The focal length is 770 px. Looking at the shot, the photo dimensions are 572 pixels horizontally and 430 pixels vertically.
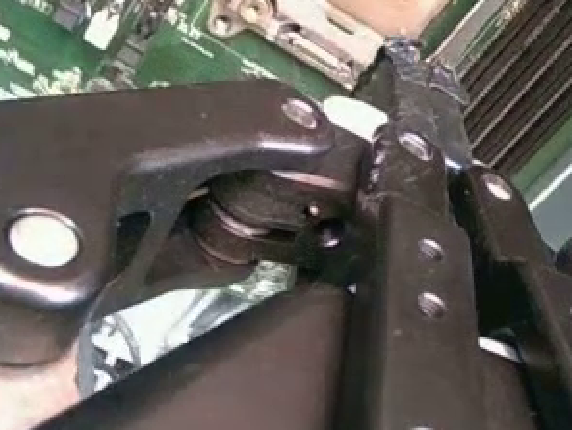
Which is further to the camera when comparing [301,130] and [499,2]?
[499,2]

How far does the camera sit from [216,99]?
0.341 ft

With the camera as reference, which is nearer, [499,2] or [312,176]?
[312,176]

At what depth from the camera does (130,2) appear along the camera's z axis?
222 mm

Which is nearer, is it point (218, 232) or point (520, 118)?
point (218, 232)

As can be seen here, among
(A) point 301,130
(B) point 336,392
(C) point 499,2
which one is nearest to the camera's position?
(B) point 336,392

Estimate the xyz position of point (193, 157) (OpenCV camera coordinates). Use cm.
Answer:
(-1.1, -0.7, 9.4)

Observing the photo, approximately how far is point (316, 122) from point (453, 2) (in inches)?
4.98

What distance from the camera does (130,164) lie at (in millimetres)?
86

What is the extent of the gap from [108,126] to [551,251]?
0.068 meters

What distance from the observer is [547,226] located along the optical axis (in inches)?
9.70

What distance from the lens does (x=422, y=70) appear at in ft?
0.487

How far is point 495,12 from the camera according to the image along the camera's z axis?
0.223 meters

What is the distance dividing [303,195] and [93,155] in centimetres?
3.5

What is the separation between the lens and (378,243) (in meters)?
0.089

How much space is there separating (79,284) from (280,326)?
2.1 centimetres

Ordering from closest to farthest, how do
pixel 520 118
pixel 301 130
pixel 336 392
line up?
pixel 336 392 < pixel 301 130 < pixel 520 118

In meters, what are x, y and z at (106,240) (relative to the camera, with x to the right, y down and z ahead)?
(-0.017, 0.002, 0.075)

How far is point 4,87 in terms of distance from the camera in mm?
253

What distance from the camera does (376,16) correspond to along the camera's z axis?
22.0cm

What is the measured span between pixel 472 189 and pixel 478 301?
0.072ft

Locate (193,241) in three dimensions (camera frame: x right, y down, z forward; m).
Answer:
(-0.013, 0.004, 0.111)

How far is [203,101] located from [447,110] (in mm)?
56
